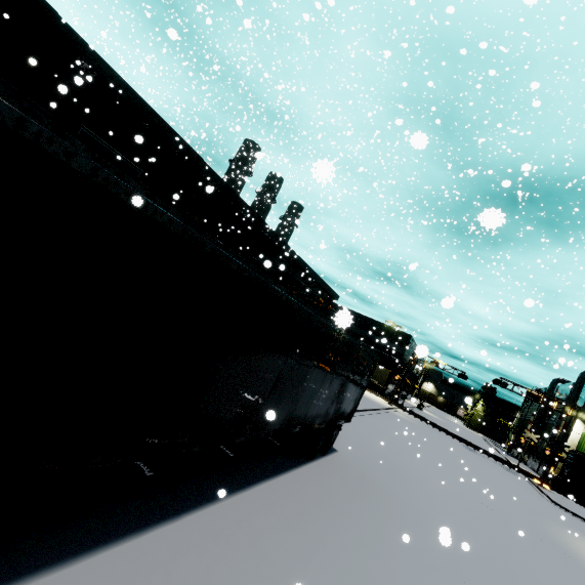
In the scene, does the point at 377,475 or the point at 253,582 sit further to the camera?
the point at 377,475

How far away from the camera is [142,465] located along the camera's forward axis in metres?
5.97

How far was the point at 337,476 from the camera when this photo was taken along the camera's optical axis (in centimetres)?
986

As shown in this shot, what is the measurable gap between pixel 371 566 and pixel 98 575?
501 centimetres

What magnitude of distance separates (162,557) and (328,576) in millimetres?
2887

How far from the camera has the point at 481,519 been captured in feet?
40.8

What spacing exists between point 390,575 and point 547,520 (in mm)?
19696

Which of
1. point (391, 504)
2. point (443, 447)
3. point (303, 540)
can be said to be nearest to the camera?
point (303, 540)

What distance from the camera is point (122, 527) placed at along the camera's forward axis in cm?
441

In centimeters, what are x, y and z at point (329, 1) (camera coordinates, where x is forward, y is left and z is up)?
(392, -43, 332)

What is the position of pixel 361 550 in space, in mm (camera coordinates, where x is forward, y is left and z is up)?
(6501, -1428, -5379)

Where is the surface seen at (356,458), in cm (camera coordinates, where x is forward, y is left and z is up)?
(1261, -253, -664)

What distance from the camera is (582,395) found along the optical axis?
4358cm

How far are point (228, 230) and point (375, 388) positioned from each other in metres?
35.0

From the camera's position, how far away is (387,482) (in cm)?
1161

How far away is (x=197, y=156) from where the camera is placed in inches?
867

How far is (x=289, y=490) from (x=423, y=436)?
2543 centimetres

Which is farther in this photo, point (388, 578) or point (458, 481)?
point (458, 481)

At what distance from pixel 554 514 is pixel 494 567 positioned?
1954 centimetres

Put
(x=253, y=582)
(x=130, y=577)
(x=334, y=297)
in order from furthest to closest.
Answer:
(x=334, y=297), (x=253, y=582), (x=130, y=577)

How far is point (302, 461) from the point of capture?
9.73 metres

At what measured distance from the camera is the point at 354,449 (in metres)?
13.9

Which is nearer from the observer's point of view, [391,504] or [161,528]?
[161,528]
